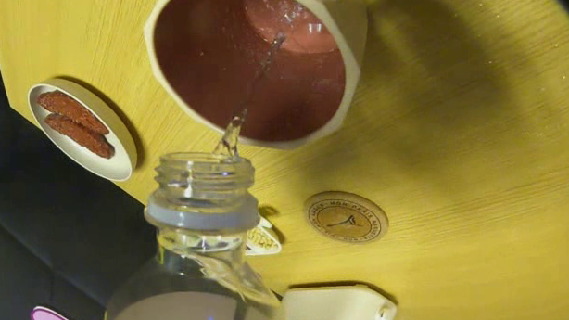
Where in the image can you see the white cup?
[336,56]

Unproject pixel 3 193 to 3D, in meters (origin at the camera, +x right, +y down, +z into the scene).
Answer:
(-0.645, 0.065, 0.480)

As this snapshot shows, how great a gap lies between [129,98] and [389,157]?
0.957ft

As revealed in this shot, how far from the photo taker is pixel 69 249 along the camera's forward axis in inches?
19.94

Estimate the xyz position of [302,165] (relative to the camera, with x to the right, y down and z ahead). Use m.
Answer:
(0.019, 0.006, 0.308)

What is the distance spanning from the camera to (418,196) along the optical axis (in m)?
0.274

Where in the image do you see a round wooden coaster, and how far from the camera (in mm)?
[346,217], 334 mm

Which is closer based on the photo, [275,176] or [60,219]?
[275,176]

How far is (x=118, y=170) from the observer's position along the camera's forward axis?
436 millimetres

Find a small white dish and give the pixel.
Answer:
[114, 153]

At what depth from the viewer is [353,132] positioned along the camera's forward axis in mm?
254

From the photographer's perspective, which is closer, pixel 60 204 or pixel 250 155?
pixel 250 155

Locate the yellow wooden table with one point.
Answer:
[485, 162]

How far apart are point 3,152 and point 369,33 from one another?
2.703 ft

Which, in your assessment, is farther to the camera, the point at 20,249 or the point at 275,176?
the point at 20,249

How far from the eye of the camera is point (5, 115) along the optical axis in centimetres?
56.2

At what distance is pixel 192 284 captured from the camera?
0.257 ft

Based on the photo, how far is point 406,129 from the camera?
0.750ft

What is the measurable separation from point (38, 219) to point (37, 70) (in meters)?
0.411

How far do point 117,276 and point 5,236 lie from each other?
29.5cm

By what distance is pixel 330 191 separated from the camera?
32.0 centimetres
